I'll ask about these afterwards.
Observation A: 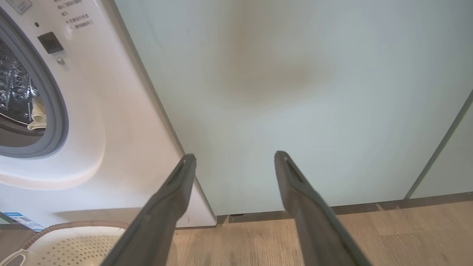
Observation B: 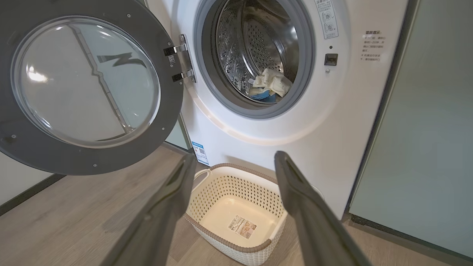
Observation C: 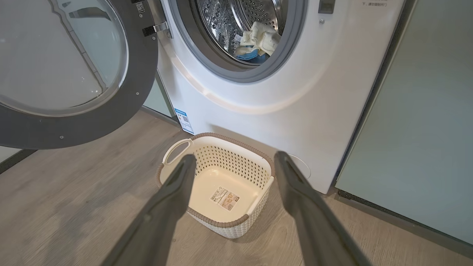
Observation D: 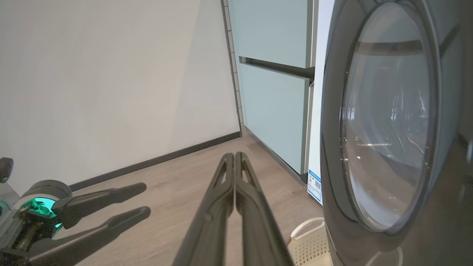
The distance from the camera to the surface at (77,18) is 75.1 centimetres.
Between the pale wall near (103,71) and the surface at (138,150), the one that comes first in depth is the pale wall near (103,71).
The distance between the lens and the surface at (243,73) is 104.9 centimetres.
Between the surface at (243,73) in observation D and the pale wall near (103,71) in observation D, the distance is 66.9 centimetres.
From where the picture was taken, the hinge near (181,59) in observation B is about 57.4 centimetres away.
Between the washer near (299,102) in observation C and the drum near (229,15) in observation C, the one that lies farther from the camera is the drum.
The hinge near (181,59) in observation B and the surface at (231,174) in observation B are 40.3 centimetres apart.
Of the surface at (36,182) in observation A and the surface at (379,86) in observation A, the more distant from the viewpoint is the surface at (36,182) in observation A.
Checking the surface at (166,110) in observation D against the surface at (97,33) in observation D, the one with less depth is the surface at (97,33) in observation D.
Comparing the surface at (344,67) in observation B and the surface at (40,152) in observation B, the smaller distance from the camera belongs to the surface at (344,67) in observation B.
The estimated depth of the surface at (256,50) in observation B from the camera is 72.0 centimetres.
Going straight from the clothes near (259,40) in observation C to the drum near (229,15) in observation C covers 15.3 centimetres.
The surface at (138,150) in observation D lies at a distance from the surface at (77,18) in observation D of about 64.8 centimetres.
